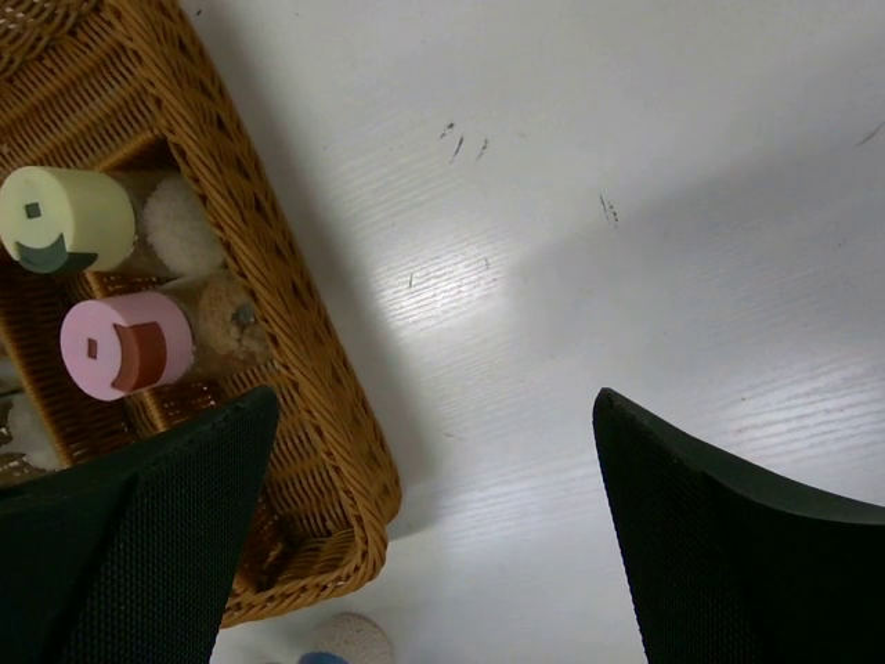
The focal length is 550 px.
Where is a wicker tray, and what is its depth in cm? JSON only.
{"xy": [112, 86], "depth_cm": 33.8}
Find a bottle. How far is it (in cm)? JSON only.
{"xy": [191, 328], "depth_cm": 26.5}
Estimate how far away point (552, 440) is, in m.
0.317
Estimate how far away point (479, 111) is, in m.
0.291
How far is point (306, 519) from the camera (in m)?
0.362
